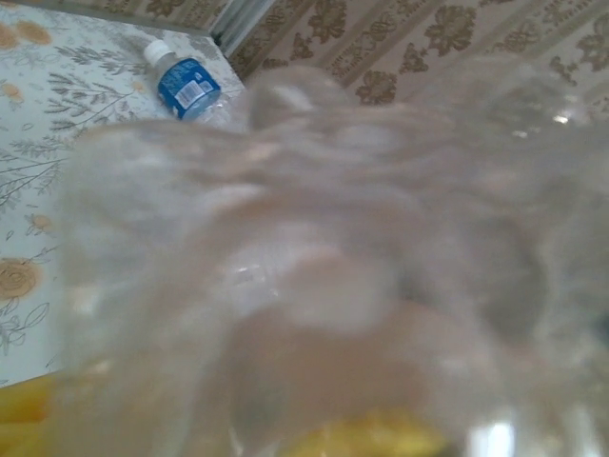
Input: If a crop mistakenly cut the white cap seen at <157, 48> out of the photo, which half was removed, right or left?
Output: left
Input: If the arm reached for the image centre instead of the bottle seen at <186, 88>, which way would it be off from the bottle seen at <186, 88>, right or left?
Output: right
